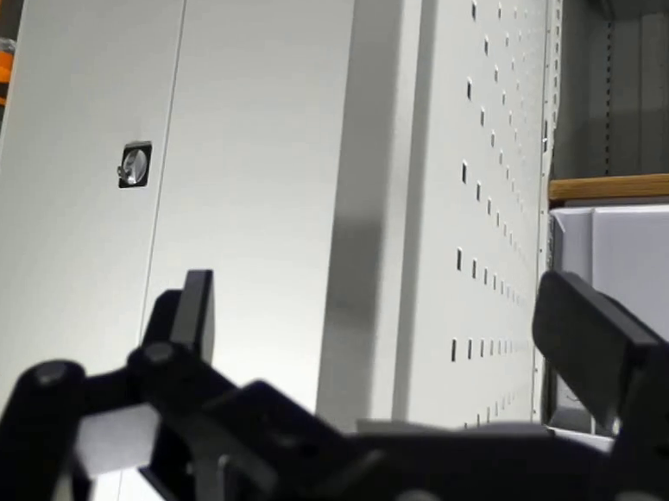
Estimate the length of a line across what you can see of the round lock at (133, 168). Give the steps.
Actual size: about 9.7 cm
Endpoints: (131, 187), (137, 141)
Size in pixels = sqrt((137 - 131)^2 + (187 - 141)^2) = 46 px
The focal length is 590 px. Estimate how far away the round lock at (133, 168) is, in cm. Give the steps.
Distance = focal length * actual size / size in pixels = 590 * 9.7 / 46 = 124.4 cm
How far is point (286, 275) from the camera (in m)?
0.934
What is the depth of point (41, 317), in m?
1.306
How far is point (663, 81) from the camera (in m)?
1.215
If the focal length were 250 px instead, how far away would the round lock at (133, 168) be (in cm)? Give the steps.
Distance = focal length * actual size / size in pixels = 250 * 9.7 / 46 = 52.7 cm
